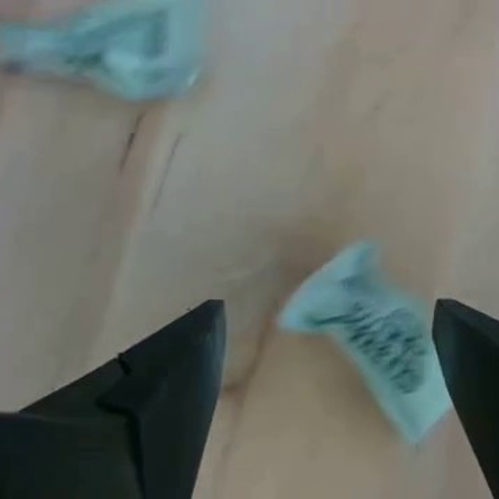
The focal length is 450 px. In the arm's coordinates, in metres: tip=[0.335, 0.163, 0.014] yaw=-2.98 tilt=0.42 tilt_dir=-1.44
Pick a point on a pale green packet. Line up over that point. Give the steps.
Pale green packet: pixel (124, 46)
Where the gripper would land: (335, 318)
Offset right in the picture ≈ -0.059 m
Offset up in the picture ≈ 0.074 m
Picture right, in the arm's axes = (cos(yaw), sin(yaw)) = (cos(-2.98), sin(-2.98)) = (-0.987, -0.161)
Picture up, in the arm's axes = (-sin(yaw), cos(yaw)) = (0.161, -0.987)
Move = offset right × picture right + offset up × picture up = -0.059 × (-0.987, -0.161) + 0.074 × (0.161, -0.987) = (0.070, -0.064) m
Target = tip + move = (0.335, 0.163) + (0.070, -0.064) = (0.405, 0.099) m
Length of the move = √(0.070² + (-0.064)²) = 0.095 m
Lined up before the move (within 0.02 m)? 0.095 ≥ 0.02, so no
